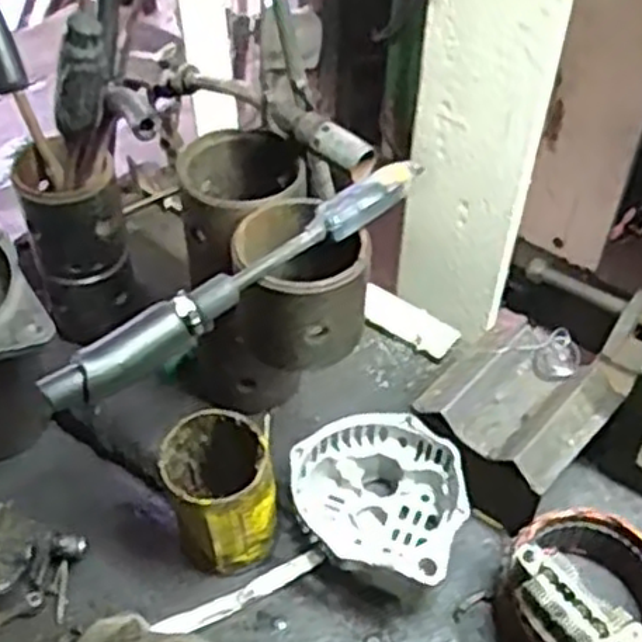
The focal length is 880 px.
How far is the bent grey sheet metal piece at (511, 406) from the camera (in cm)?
67.3
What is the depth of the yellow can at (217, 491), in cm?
64.9
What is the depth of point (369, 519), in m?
0.618
